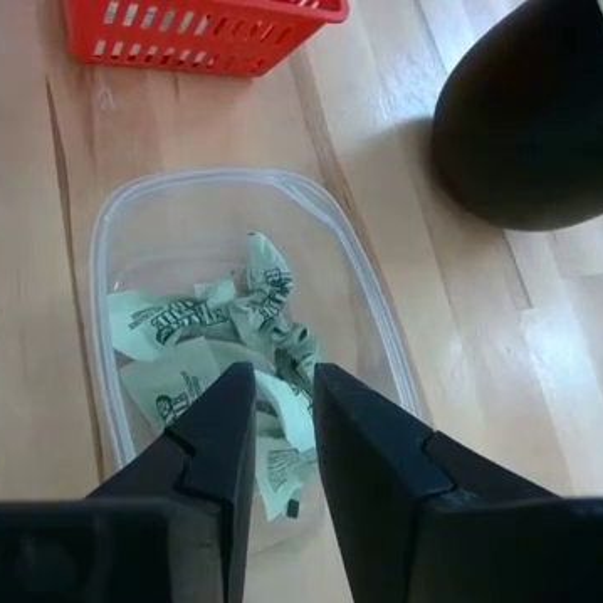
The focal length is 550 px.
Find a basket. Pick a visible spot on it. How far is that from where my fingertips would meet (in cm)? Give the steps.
Where the fingertips would meet: at (297, 394), depth ≈ 10.9 cm
Basket: at (207, 36), depth ≈ 21.9 cm
Ahead = object depth − fingertip depth = 21.9 − 10.9 = 11.0 cm
Right of the fingertips ≈ -2.5 cm
Down from the fingertips ≈ -12.5 cm
Distance = √(ahead² + right² + down²) = √(11.0² + (-2.5)² + (-12.5)²) = 16.8 cm
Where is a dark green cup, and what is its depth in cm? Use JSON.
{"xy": [595, 91], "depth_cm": 20.5}
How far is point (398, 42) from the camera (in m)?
0.313
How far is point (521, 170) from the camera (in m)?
0.240
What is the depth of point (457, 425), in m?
0.246
